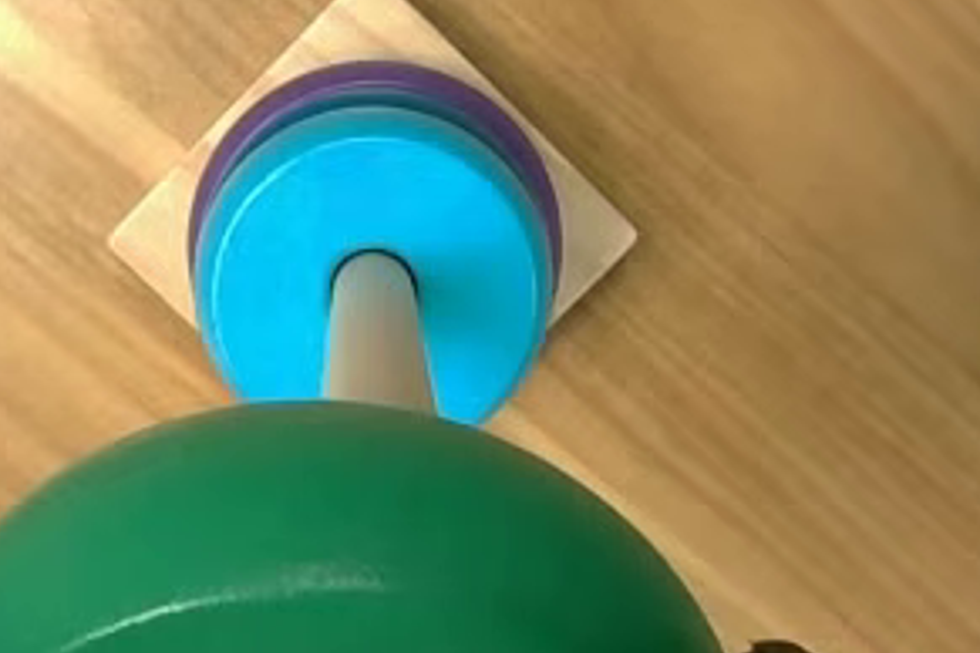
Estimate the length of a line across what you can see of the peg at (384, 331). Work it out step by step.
Real size ≈ 1.4 cm
Edges: (328, 331), (422, 331)
Apparent size = 422 − 328 = 94 px
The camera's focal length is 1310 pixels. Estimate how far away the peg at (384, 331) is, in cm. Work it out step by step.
Distance = focal length × real size ÷ apparent size = 1310 × 1.4 ÷ 94 = 19.5 cm
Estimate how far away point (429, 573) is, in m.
0.074
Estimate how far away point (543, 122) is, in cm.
30.1
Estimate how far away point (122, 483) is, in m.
0.082
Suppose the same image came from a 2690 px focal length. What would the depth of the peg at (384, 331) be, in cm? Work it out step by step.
Distance = focal length × real size ÷ apparent size = 2690 × 1.4 ÷ 94 = 40.1 cm
